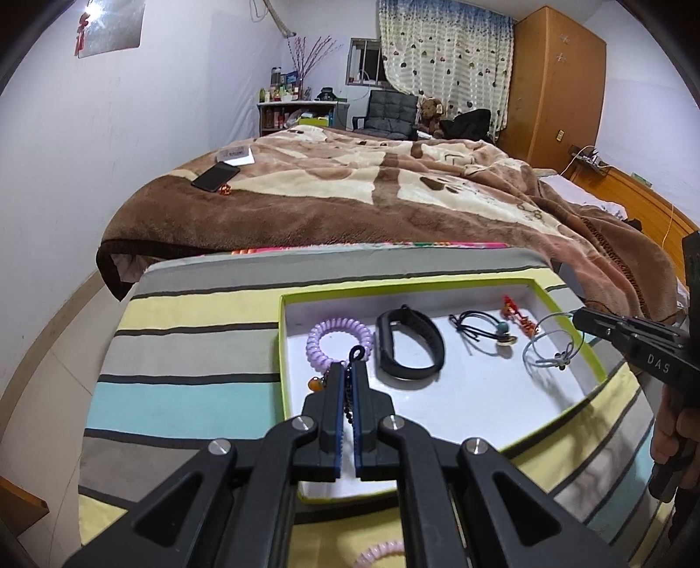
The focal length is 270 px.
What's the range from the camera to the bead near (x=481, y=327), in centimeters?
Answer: 23.6 centimeters
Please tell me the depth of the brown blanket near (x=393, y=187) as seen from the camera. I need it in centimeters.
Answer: 70.4 centimeters
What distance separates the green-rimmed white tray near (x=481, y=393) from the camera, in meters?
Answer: 0.183 meters
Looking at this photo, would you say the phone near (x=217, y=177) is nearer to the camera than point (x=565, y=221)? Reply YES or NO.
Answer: YES
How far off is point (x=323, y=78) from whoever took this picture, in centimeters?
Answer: 192.0 centimeters
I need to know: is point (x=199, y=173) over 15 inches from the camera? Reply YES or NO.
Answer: YES
